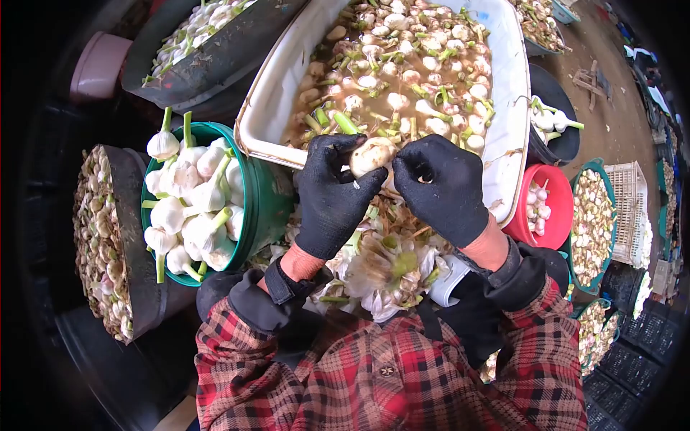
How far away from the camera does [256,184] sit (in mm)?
324

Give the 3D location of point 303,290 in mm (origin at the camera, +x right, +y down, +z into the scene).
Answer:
(-62, 73, 227)

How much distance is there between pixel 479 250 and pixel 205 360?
330 millimetres

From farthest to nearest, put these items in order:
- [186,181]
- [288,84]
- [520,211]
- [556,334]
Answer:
[520,211], [288,84], [186,181], [556,334]

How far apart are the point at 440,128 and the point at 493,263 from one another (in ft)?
1.100

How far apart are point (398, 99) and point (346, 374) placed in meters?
0.514

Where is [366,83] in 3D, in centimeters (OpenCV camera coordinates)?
(1.4, -30.8, 42.1)

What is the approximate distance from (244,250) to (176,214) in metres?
0.136

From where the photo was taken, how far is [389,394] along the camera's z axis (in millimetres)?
156

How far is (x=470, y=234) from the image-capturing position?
19.9 centimetres

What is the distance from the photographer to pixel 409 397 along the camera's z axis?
0.565 feet

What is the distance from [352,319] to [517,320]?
30.1 centimetres

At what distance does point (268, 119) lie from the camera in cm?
34.9

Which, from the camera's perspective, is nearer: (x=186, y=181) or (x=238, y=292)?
(x=238, y=292)

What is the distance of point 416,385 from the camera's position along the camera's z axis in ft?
0.601

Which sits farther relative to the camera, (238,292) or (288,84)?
(288,84)

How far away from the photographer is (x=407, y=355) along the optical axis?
0.722 ft

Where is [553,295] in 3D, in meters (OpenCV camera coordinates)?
(0.249, 0.094, 0.190)

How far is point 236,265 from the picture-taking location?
1.050 feet

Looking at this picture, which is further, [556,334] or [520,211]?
[520,211]

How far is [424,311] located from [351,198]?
32.7 centimetres

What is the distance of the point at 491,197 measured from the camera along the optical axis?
1.155 ft

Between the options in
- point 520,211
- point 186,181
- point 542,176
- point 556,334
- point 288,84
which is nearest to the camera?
point 556,334
